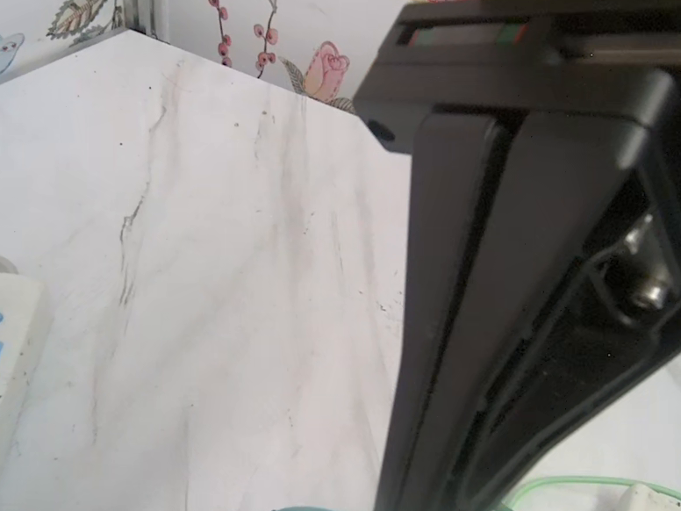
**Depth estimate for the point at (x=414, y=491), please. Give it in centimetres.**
About 10.1 centimetres.

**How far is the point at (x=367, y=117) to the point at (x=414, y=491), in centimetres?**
My estimate is 7.6 centimetres.

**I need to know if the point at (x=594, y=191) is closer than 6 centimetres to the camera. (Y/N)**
N.

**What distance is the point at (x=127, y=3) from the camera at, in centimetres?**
About 78.5 centimetres from the camera.

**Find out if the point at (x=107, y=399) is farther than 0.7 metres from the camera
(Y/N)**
N.

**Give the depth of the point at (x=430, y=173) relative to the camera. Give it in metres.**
Approximately 0.112 metres.

